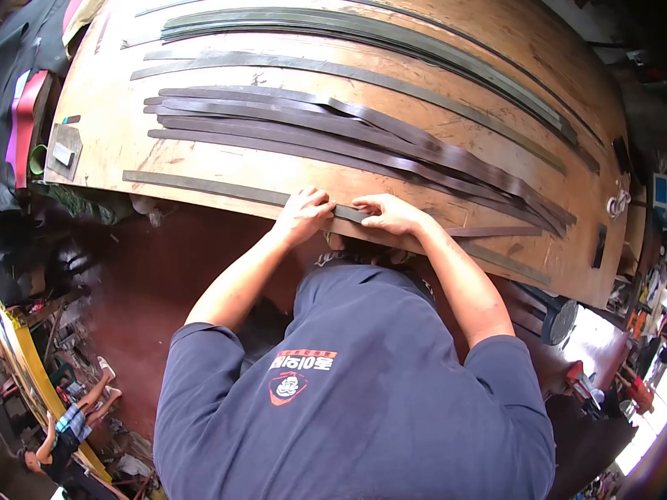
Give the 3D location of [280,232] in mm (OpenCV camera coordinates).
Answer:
(-100, -34, 483)

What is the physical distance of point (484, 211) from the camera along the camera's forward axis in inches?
22.66

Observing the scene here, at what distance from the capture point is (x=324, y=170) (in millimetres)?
537

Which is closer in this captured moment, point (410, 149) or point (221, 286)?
point (221, 286)

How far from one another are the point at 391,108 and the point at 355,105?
83mm

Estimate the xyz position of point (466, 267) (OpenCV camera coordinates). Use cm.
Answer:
(21.3, 2.7, 37.2)

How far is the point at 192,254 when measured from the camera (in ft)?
5.073

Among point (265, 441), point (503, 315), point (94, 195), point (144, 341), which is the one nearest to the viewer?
point (265, 441)

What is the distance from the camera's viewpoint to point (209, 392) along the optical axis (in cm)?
21.2

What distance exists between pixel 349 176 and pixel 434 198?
0.670 feet

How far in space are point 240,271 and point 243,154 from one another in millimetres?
282

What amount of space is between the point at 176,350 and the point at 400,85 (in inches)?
26.48

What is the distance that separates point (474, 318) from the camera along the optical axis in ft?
1.147

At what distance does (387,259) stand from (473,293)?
0.997 metres

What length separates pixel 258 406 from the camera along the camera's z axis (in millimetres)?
196

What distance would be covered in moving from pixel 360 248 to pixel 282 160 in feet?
3.039

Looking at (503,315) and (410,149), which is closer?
(503,315)

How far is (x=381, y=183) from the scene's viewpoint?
0.544 m

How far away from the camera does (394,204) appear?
0.461 m

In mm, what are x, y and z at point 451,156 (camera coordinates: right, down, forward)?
(270, -213, 515)

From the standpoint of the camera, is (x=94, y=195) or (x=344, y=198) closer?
(x=344, y=198)

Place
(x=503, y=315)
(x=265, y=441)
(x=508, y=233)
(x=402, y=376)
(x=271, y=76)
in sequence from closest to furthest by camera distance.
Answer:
(x=265, y=441) → (x=402, y=376) → (x=503, y=315) → (x=271, y=76) → (x=508, y=233)

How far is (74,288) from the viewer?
1.459 meters
